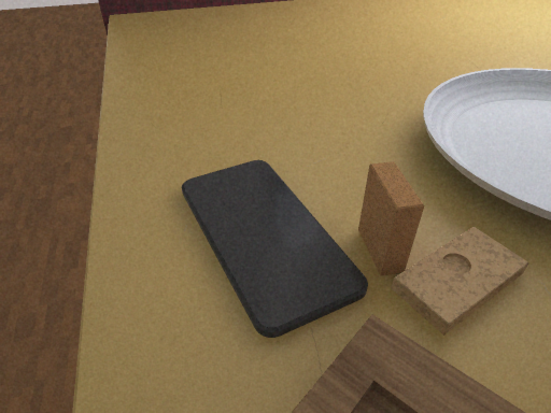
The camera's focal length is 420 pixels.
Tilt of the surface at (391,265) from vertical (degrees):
0 deg
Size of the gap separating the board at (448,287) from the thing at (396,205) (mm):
3 mm
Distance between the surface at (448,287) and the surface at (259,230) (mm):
121 mm
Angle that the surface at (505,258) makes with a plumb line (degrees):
90 deg
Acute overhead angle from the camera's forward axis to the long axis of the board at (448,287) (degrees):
55 deg
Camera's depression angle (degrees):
41 deg
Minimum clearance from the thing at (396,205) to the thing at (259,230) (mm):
12 mm
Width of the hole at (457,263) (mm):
17 mm
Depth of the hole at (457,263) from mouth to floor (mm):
3 mm
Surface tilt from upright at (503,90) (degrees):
63 deg
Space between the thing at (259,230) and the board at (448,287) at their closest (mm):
15 mm
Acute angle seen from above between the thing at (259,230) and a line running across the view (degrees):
63 deg
